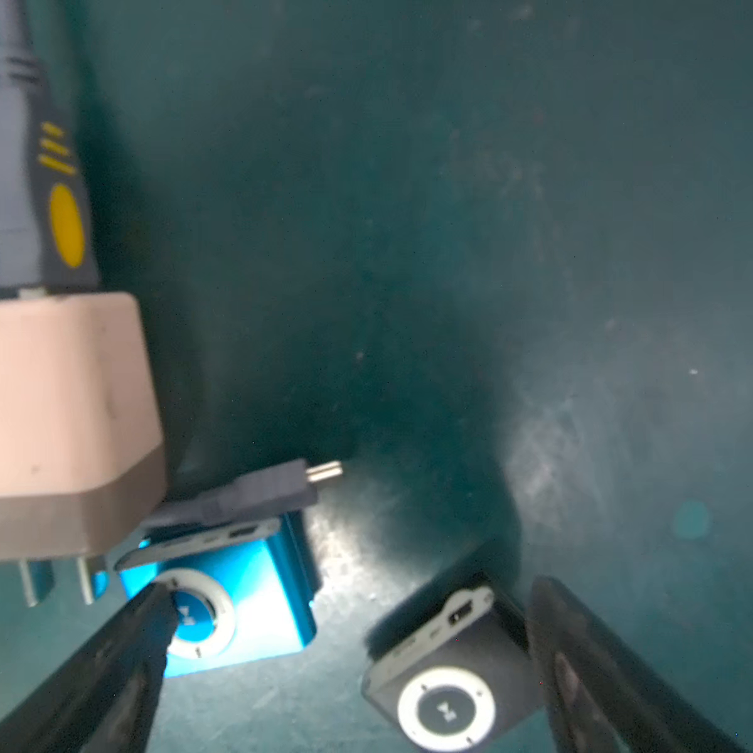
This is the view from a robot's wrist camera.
**Side of the pink charger at x=10, y=416 with respect to the end effector: left or right?**
left

